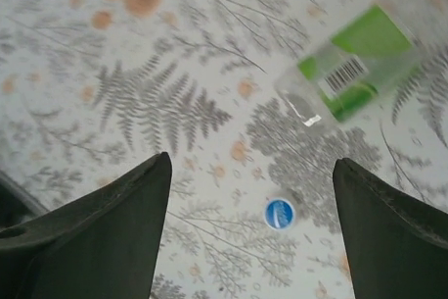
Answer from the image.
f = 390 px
If the blue bottle cap @ (279,214) were stacked directly on top of the green label @ (356,71), which way would the blue bottle cap @ (279,214) have to shift sideways in the image: left or right? right
From the camera's view, does putting your hand on the right side of the green label @ (356,71) and pushing move the green label @ (356,71) toward the blue bottle cap @ (279,214)? yes
Suppose the picture is drawn on a screen starting at its bottom row. Which shows up first, the blue bottle cap @ (279,214) or the green label @ (356,71)? the blue bottle cap
